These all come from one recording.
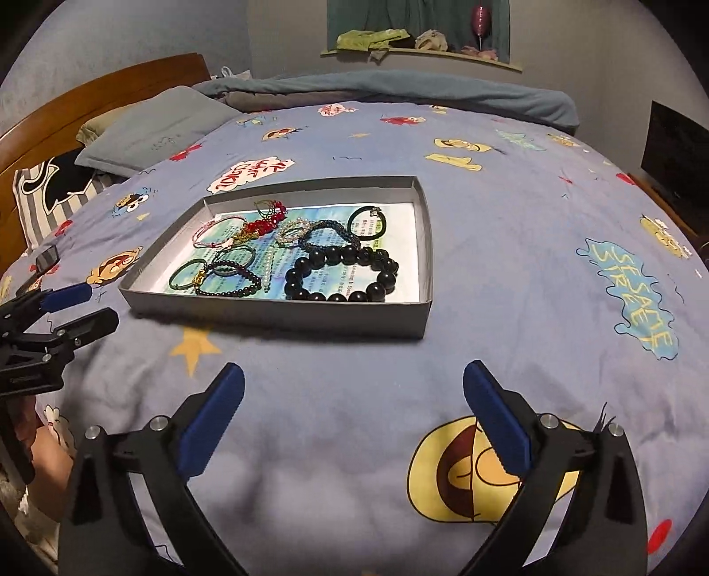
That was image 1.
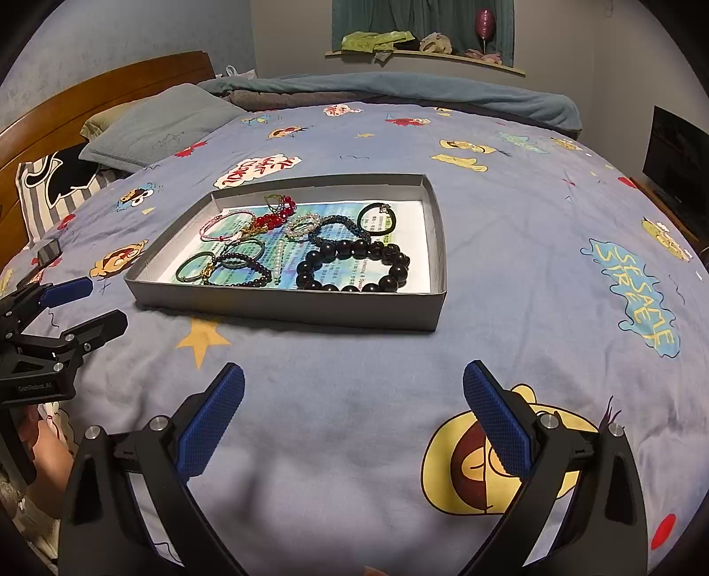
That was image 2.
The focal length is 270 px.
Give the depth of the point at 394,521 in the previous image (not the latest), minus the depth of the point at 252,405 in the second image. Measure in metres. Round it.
-0.05 metres

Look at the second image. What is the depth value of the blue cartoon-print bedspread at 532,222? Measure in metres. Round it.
approximately 0.26 metres

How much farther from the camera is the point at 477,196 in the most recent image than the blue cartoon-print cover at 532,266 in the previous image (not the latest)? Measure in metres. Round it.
0.10 metres

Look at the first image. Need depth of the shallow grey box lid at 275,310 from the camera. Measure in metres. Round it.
approximately 0.17 metres

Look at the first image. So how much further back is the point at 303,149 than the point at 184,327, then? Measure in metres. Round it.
approximately 0.31 metres

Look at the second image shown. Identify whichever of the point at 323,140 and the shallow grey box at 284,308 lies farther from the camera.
the point at 323,140

